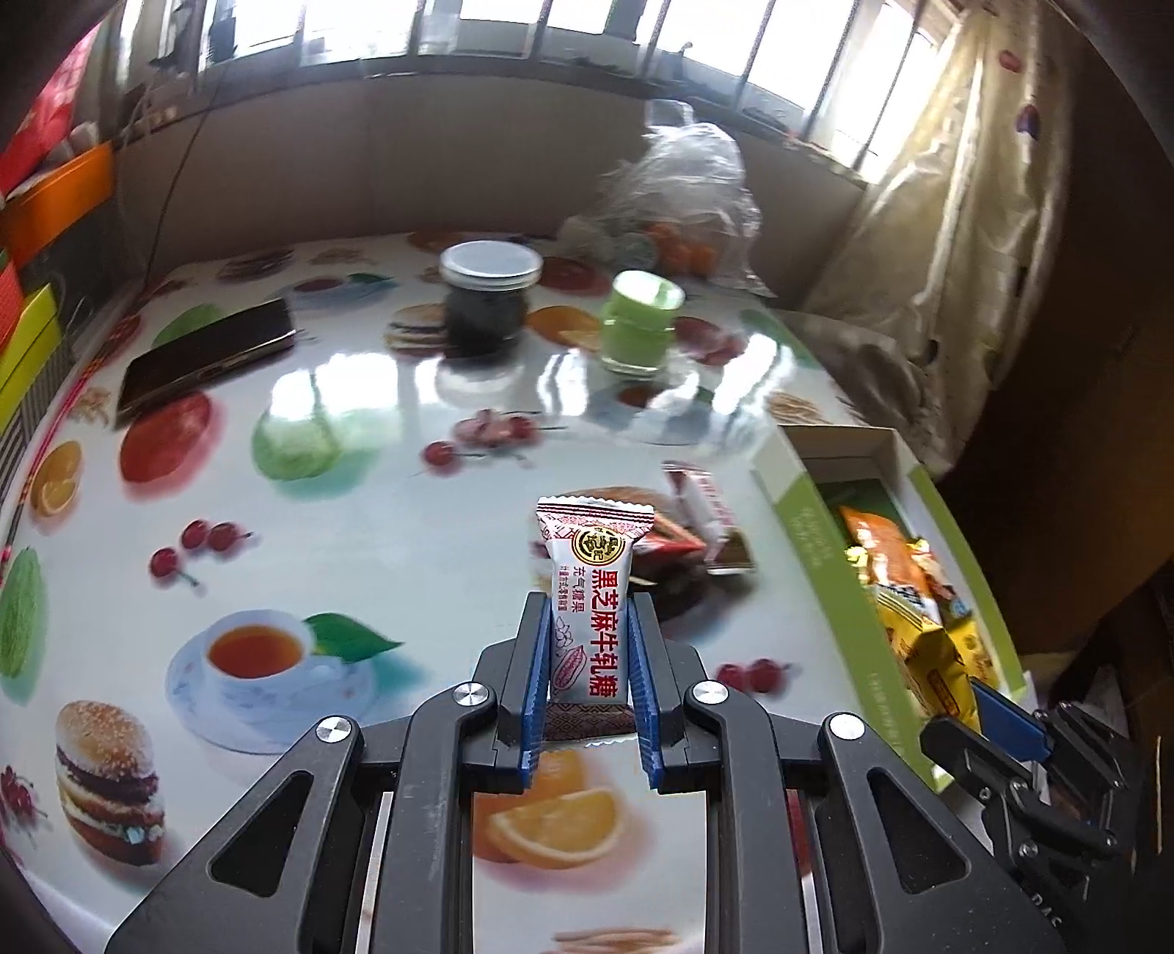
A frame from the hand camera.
**If a photographer sorted just the white candy wrapper and the silver lid into near and far layers, would the silver lid go in the background or the foreground? Answer in JSON.**
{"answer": "the background"}

**Suppose scene points in front of the lens get negative z values. Which object's z is the minimum of the two, the green-lidded jar or the white candy wrapper? Answer in JSON.**
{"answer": "the green-lidded jar"}

**If you scatter-plot the objects' pixel coordinates on matplotlib's default y-up axes without inverting them, which of the green-lidded jar or the white candy wrapper is plotted higher? Answer in JSON.**
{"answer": "the white candy wrapper"}

